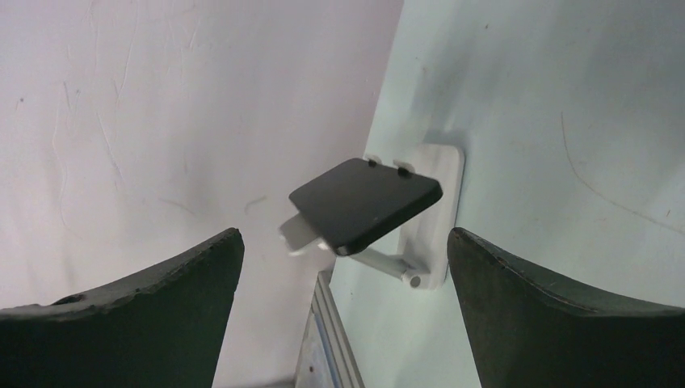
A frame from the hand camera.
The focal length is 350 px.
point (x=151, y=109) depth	15.0 inches
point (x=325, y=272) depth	21.8 inches
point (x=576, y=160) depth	6.6 inches
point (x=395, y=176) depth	9.1 inches
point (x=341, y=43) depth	15.7 inches
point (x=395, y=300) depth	12.9 inches
